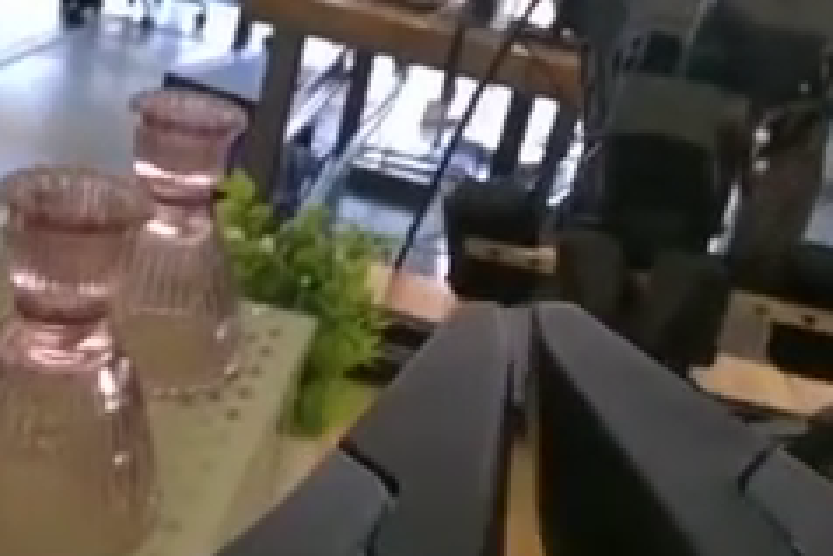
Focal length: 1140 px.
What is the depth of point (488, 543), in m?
0.066
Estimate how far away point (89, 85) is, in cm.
392.5
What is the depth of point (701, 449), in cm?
7.3
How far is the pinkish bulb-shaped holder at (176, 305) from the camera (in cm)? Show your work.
Physical size: about 10.2 cm
Opposite edges: (175, 394), (186, 93)
Size in pixels = sqrt((186 - 175)^2 + (394 - 93)^2) = 301 px
Distance from the camera = focal length * physical size / size in pixels = 1140 * 10.2 / 301 = 38.6 cm
